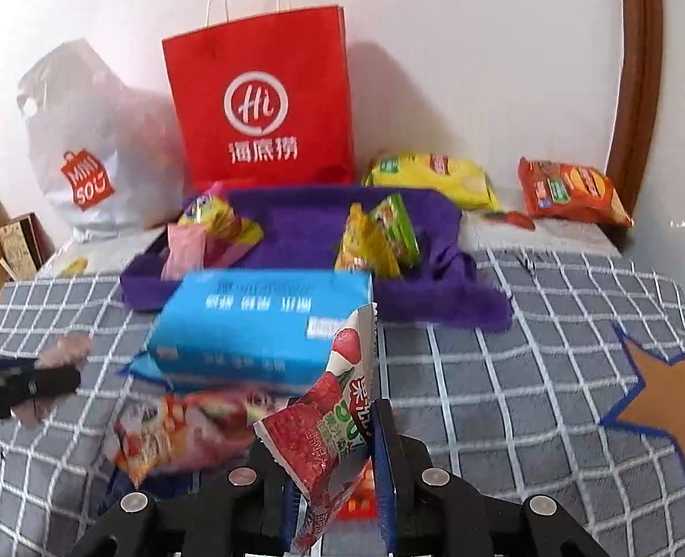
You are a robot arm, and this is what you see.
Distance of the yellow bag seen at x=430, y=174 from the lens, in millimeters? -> 465 millimeters, roughly.
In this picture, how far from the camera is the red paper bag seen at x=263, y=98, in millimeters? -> Approximately 396 millimeters.
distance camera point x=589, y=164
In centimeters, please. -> Roughly 50.3 centimeters.
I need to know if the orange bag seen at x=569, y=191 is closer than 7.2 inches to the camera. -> No.
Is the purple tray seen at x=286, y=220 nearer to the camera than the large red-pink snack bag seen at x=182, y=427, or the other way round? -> the large red-pink snack bag
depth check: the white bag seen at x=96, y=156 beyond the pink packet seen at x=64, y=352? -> Yes.
